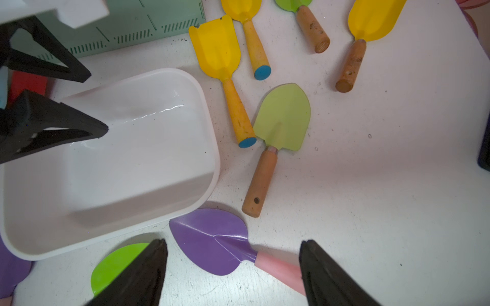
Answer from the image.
What's the straight-line gap from fingertip to the purple shovel at pixel <212, 241> in millimeters? Roughly is fine. Say it as you would aloud. One hundred forty-nine millimetres.
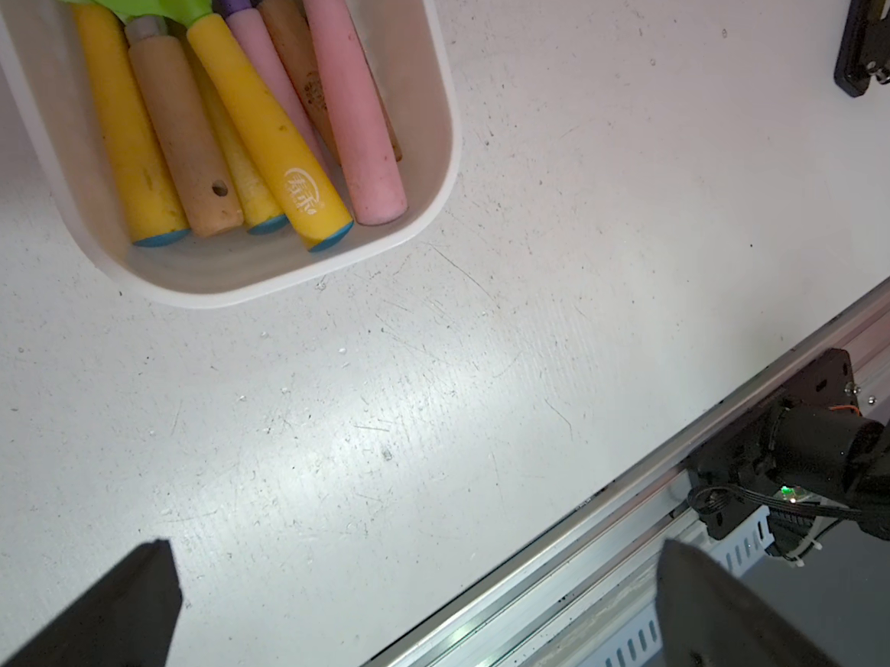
What's the straight-line gap from fingertip to the storage box at pixel <443, 151> in millimeters? Roughly is fine. Say it as you would aloud. One hundred seventy-nine millimetres.
